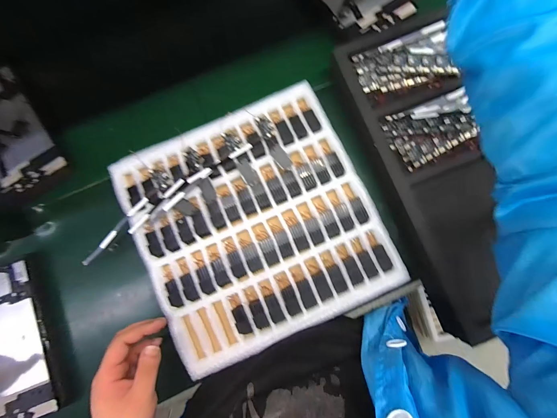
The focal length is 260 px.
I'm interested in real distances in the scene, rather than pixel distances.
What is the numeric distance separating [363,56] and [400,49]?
0.06m

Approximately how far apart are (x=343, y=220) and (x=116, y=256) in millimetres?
410

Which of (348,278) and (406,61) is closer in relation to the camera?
(348,278)

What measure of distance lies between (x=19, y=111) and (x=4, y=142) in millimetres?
62

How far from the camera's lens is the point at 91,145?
1.535 ft

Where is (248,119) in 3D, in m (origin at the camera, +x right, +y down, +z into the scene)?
(-0.047, -0.142, 0.408)

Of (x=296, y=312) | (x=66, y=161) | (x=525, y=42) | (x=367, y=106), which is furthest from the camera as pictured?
(x=66, y=161)

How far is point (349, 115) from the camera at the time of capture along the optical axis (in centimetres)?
43.9

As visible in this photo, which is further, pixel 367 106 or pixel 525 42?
pixel 367 106

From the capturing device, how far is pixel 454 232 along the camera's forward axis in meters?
0.36

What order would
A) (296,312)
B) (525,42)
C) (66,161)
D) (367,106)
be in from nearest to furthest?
(525,42) → (296,312) → (367,106) → (66,161)

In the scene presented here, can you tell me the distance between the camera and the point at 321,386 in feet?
0.82

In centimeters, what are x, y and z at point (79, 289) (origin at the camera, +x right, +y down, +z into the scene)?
(-34.2, 13.9, 44.0)

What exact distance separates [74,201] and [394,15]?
671 millimetres

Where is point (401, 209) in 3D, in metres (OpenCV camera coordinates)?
(0.188, 0.000, 0.391)

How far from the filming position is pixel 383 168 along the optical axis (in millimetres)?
394

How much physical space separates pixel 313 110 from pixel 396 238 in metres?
0.26

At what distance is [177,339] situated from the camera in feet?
1.19

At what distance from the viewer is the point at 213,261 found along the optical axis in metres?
0.38

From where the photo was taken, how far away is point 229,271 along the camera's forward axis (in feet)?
1.23

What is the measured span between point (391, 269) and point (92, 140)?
556mm

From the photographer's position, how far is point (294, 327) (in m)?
0.36
